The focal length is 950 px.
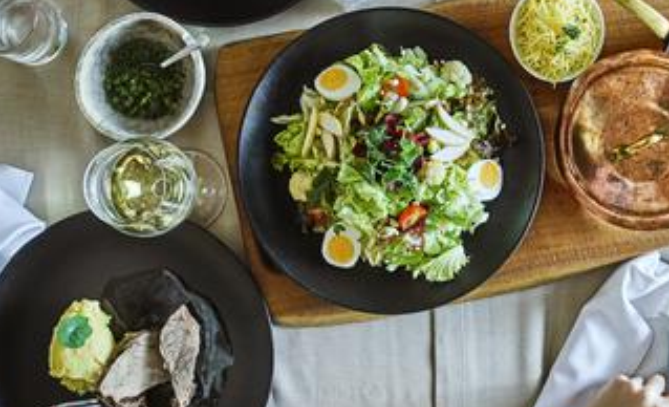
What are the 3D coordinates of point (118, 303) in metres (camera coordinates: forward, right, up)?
(1.28, -0.28, -0.13)

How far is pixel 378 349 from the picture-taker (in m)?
1.29

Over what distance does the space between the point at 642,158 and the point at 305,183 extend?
0.43m

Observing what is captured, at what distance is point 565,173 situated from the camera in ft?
3.90

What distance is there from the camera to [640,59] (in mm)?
1174

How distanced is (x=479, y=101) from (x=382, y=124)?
0.13 metres

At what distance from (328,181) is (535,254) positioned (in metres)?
0.30

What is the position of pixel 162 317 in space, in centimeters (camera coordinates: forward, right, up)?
(124, -22, -14)

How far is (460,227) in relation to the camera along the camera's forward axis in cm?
118

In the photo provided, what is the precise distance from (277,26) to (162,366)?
467mm

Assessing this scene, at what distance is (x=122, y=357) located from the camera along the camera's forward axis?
48.3 inches

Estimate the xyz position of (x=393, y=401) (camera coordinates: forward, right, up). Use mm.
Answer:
(1294, 80, -263)

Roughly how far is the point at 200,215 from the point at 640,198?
58 centimetres

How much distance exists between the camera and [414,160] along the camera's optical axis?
1155mm

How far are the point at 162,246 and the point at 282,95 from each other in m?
0.25

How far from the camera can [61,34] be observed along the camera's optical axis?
1.28m

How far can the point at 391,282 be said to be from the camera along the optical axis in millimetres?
1229

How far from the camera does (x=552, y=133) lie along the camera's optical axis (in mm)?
1234
